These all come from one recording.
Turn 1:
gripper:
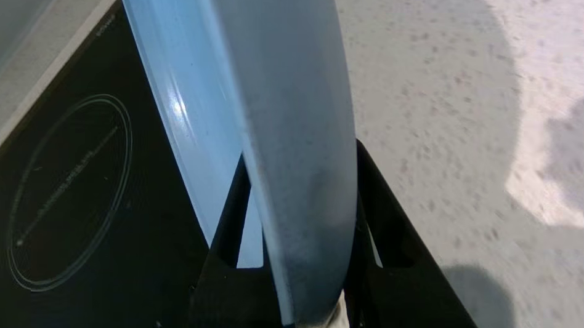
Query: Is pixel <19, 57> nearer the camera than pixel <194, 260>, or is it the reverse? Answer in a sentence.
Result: Pixel <194, 260> is nearer.
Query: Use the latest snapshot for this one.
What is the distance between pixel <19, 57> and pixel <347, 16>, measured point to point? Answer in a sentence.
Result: It's about 53.1 cm.
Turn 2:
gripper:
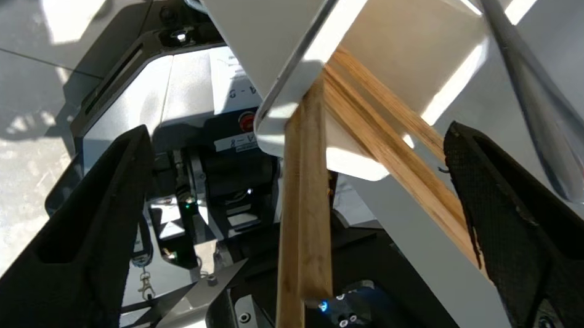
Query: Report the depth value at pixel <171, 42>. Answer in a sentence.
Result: I'd say 47.8 cm.
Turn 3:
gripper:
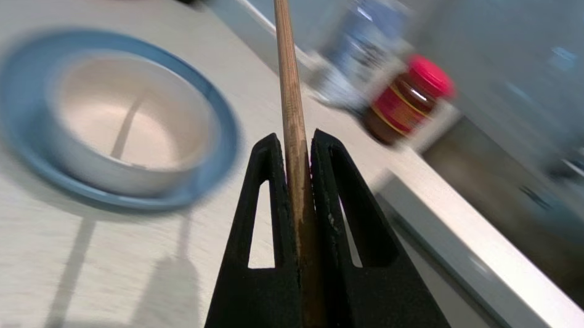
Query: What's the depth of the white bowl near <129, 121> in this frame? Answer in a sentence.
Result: The depth is 34.3 cm.
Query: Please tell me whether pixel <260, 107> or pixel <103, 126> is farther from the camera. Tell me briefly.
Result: Probably pixel <260, 107>.
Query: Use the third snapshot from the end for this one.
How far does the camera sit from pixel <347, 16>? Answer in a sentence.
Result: Pixel <347, 16> sits about 27.0 cm away.
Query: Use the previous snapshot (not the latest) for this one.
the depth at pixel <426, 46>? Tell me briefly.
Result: 17.8 cm from the camera.
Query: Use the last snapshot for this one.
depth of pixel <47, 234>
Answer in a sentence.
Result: The camera is 24.4 cm from pixel <47, 234>.
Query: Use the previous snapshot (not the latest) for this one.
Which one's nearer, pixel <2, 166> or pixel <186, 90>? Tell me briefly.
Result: Should be pixel <186, 90>.
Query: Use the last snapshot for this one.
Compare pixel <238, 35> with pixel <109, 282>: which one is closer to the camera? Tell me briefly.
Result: Going with pixel <109, 282>.
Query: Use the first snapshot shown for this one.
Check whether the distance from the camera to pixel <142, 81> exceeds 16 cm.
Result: yes
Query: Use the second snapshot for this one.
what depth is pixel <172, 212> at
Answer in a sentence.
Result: Pixel <172, 212> sits about 66.5 cm away.
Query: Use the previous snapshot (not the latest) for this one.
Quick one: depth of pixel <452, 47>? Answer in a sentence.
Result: It's 17.2 cm away.
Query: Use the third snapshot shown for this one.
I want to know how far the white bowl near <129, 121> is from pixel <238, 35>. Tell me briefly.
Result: Just about 30.4 cm.
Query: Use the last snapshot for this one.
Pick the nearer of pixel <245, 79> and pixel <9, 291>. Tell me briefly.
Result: Pixel <9, 291>.
